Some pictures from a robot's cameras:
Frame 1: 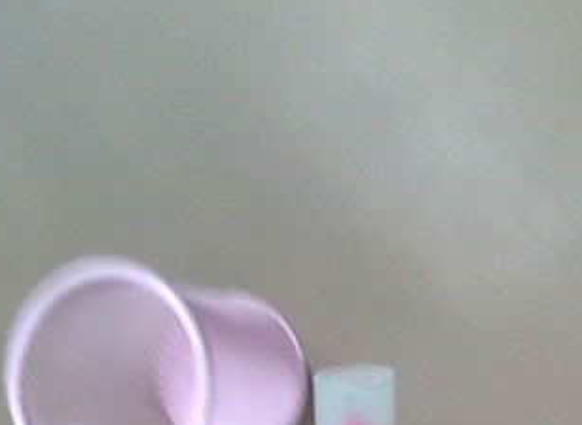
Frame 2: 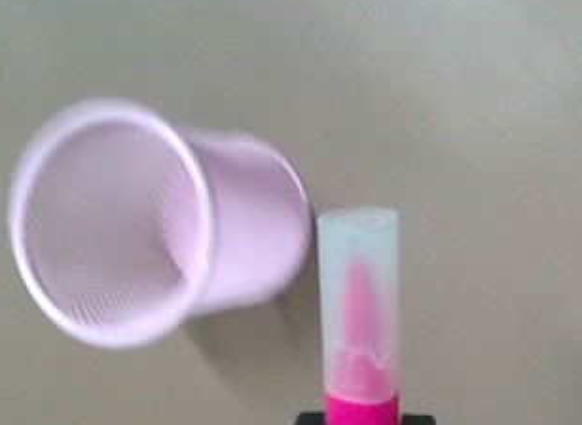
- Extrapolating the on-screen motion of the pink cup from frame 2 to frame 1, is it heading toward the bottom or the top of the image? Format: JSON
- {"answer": "the bottom"}
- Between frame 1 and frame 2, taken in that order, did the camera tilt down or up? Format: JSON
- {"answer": "down"}
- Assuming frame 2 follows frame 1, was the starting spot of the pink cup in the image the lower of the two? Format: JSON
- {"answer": "yes"}
